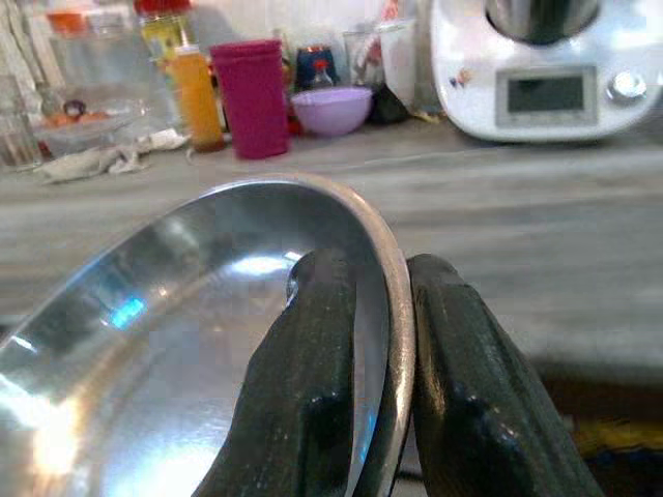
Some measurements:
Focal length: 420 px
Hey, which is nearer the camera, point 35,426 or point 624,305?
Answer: point 35,426
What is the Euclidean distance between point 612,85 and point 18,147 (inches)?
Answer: 34.6
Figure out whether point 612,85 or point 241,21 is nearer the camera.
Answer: point 612,85
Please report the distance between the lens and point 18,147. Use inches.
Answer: 27.4
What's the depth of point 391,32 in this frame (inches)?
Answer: 28.0
